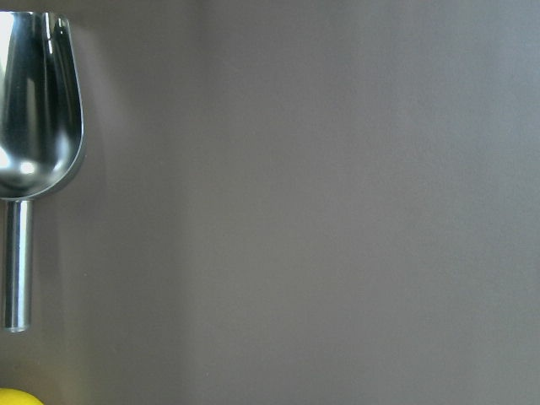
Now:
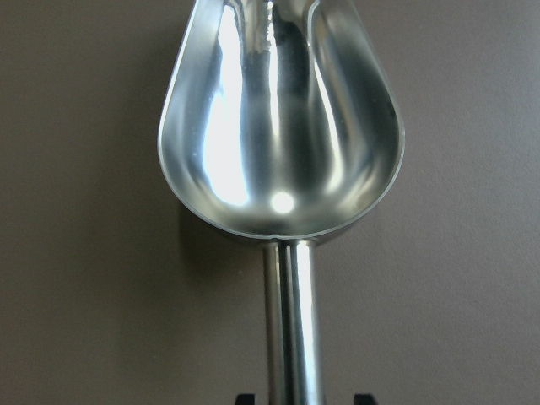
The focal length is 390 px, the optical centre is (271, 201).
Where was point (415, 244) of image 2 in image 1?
[127, 190]
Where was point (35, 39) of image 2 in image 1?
out of view
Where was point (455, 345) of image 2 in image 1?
[142, 245]
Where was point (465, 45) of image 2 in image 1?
[175, 61]
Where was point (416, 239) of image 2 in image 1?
[127, 187]
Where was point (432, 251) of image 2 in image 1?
[136, 195]
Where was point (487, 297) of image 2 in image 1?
[163, 222]
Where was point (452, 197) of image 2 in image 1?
[152, 165]
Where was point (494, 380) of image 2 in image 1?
[160, 263]
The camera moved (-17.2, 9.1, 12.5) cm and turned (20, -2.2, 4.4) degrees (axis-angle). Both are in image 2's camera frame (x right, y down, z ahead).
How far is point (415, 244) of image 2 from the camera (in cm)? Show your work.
Match in image 1: (127, 190)
Lens distortion: small
Without the rotation = (127, 190) rotated by (-20, 2.2, -4.4) degrees = (141, 341)
Disparity in x = 141 - 415 = -274 px
Pixels from centre = 141 - 271 = -130 px
Depth = (focal length * move right - pixels from centre * move ahead) / disparity = (390 * (-17.2) - (-130) * 12.5) / (-274) = (-6708 - (-1625)) / (-274) = -5083 / (-274) = 18.6 cm
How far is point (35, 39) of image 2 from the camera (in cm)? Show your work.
Match in image 1: out of view, so can't triangulate
Depth: about 21.3 cm
